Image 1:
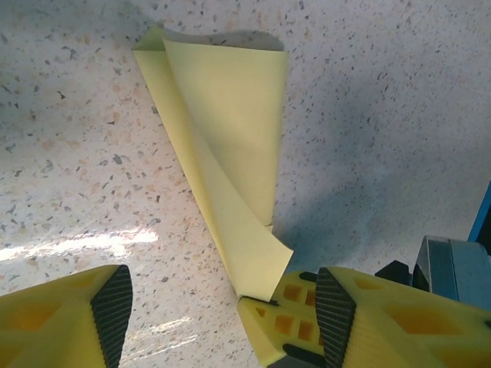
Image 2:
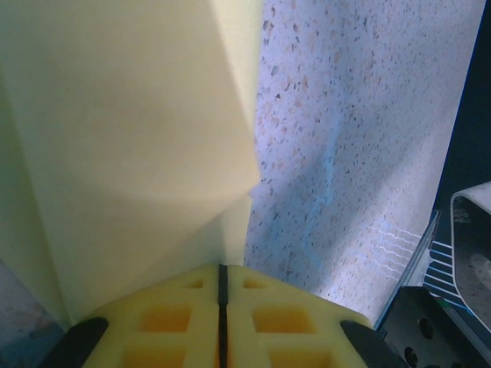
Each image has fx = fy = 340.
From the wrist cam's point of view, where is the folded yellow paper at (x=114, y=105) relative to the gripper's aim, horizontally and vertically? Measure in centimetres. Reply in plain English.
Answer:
Pointing the fingers straight at the folded yellow paper at (x=114, y=105) calls for a shift of 1.9 centimeters left and 5.4 centimeters up.
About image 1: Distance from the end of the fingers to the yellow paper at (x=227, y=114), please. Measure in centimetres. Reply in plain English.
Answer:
The straight-line distance between the gripper tips and the yellow paper at (x=227, y=114) is 9.2 centimeters.
